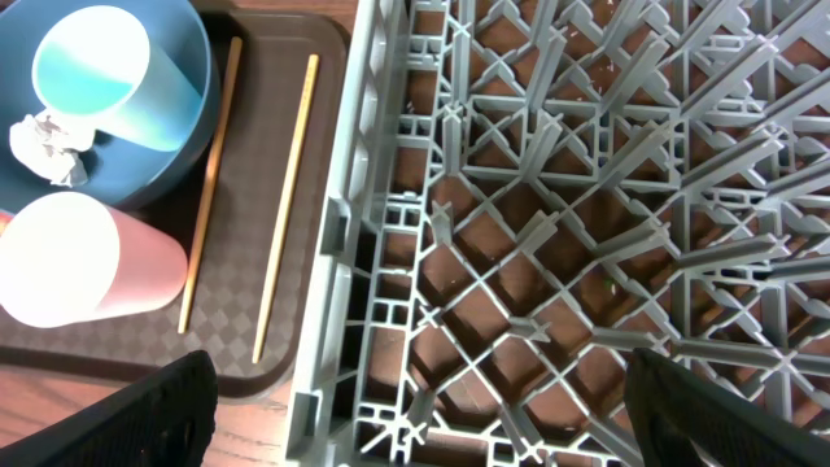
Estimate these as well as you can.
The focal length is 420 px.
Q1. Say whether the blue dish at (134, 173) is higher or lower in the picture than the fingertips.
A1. Higher

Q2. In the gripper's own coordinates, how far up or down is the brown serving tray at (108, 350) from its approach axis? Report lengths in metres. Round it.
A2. Down 0.14 metres

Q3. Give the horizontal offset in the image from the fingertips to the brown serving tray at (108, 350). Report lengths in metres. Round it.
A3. Left 0.22 metres

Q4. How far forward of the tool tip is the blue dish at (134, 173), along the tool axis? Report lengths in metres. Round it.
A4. 0.25 metres

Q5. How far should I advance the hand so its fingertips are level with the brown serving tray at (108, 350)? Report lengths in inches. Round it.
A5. 7 inches

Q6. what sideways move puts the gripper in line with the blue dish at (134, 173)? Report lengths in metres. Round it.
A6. Left 0.22 metres

